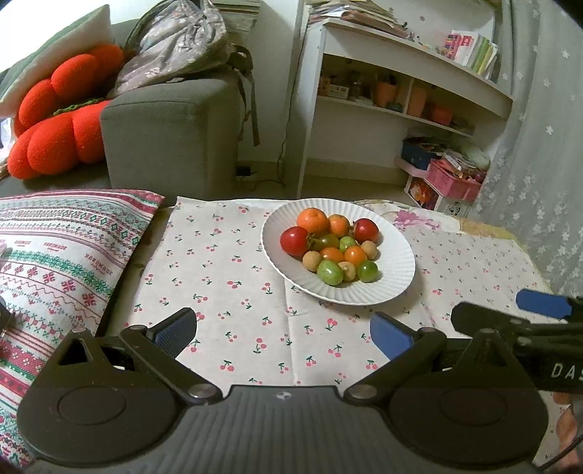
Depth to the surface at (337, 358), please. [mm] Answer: 271 millimeters.
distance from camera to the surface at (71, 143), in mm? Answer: 363 millimeters.
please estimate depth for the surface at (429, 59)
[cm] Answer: 68.0 centimeters.
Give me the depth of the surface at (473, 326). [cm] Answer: 12.3 centimeters.
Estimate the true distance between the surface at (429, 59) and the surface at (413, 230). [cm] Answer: 70.9 centimeters.
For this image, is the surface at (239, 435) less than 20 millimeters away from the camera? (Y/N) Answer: N.
